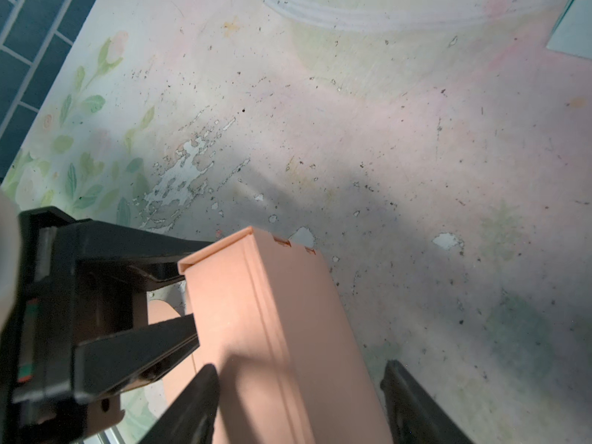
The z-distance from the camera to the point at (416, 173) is 18.0 cm.
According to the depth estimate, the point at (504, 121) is 16.5 cm from the camera.
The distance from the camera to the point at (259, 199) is 22.4 cm.
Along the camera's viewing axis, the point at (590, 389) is 12.7 cm out.
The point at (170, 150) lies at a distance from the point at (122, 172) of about 7.6 cm.
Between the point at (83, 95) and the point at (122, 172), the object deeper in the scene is the point at (83, 95).
